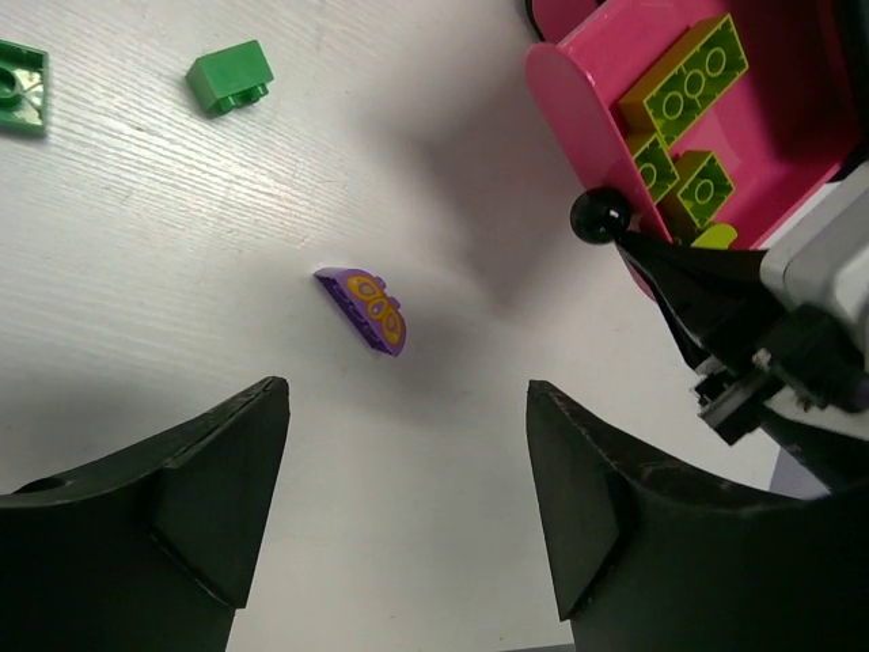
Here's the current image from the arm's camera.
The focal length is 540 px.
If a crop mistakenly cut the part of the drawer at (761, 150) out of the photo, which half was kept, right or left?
left
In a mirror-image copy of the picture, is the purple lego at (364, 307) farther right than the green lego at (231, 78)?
no
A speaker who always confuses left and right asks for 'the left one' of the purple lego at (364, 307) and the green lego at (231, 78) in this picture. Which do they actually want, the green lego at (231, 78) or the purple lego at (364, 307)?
the purple lego
